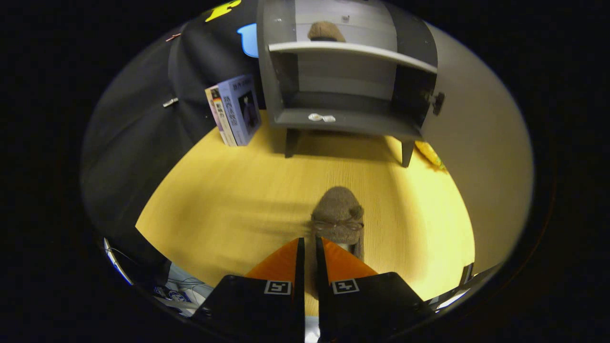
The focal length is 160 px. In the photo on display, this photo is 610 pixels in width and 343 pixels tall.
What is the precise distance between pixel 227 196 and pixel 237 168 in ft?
0.33

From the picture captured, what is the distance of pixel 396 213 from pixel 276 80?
1.325 ft

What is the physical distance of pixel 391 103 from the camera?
1.408ft

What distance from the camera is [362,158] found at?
402mm

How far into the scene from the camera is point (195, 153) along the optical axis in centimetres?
44.6

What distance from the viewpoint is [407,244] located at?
9.17 inches

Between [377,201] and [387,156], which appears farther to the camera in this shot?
[387,156]

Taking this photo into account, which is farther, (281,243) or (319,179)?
(319,179)

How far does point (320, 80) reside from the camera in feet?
1.51

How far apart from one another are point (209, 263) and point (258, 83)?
73.2 centimetres

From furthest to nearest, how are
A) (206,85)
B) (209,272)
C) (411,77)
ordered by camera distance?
(206,85)
(411,77)
(209,272)

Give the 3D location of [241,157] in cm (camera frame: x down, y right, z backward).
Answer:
(-6.5, -19.3, -41.6)

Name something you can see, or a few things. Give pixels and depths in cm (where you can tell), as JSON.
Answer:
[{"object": "grey shoe cabinet", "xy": [350, 119], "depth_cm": 30.9}, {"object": "yellow wooden bench", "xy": [228, 199], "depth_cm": 31.2}, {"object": "fuzzy brown slipper", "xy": [338, 216]}]

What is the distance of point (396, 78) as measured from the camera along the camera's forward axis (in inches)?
14.98

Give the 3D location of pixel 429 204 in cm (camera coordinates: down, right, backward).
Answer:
(7.2, 28.6, -28.7)

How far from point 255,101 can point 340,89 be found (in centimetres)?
31.2

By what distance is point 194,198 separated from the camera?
30.9 centimetres

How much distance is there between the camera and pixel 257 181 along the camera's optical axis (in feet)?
1.15
